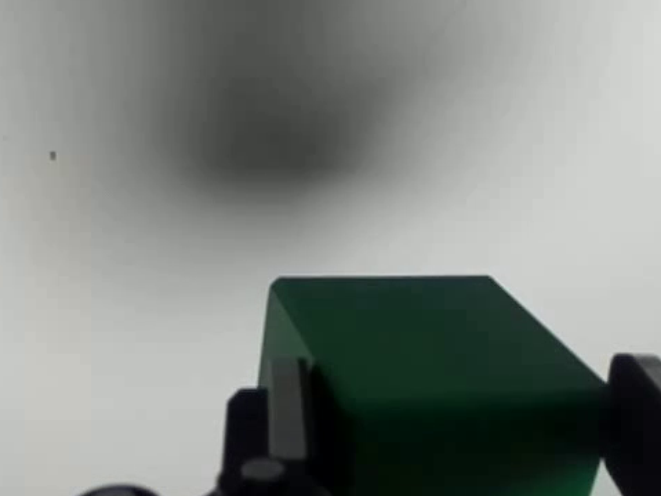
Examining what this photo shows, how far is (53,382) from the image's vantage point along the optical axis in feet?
1.507

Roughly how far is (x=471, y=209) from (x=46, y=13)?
7.60 inches

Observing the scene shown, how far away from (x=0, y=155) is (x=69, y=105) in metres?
0.036

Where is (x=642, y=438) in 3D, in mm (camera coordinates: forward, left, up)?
(156, -51, -31)

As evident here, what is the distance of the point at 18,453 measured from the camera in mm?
500

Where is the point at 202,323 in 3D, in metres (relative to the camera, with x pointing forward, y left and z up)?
(0.443, 0.061, -0.036)

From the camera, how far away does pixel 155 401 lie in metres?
0.481

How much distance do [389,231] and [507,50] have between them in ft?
0.316

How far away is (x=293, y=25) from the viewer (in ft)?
1.107

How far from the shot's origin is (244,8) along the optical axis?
12.97 inches

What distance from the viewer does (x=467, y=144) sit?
1.270ft

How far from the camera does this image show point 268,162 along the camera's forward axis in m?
0.379

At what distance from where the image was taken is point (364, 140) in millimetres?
378

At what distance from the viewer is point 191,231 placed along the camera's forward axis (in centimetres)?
40.0

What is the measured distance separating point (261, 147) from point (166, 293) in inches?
3.61

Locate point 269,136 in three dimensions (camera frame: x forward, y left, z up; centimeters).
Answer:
(37.0, 2.4, 4.3)

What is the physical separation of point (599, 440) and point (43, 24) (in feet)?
0.789
